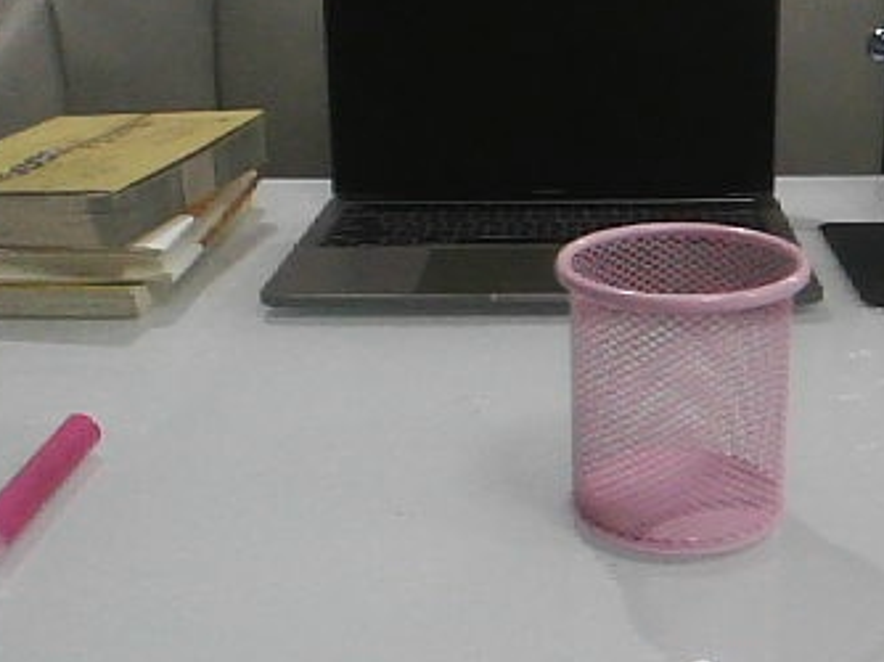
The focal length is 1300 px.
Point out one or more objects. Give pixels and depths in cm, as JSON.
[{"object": "pink highlighter pen", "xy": [25, 501], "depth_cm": 48.1}, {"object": "middle white book", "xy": [165, 252], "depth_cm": 70.5}, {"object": "pink mesh pen holder", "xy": [681, 332], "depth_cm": 42.7}, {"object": "grey laptop computer", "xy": [522, 70], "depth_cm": 86.9}]
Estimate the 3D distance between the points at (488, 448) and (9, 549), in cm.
19.0
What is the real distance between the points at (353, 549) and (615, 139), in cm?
47.9
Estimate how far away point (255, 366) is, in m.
0.64
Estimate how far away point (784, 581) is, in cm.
45.2
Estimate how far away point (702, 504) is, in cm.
45.3
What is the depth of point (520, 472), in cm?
53.4
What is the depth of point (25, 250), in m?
0.69
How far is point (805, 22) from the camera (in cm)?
112.7
